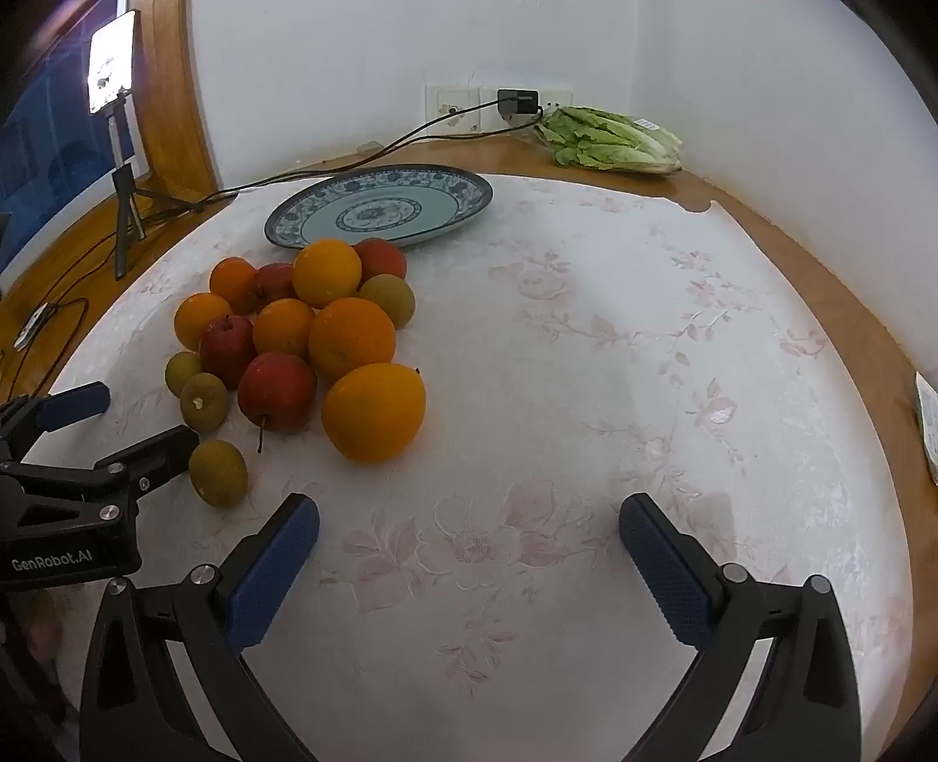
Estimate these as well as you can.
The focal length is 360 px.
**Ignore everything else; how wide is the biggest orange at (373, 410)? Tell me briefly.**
About 0.036 meters, judging by the image.

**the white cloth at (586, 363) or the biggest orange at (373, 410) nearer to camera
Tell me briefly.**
The biggest orange, I think.

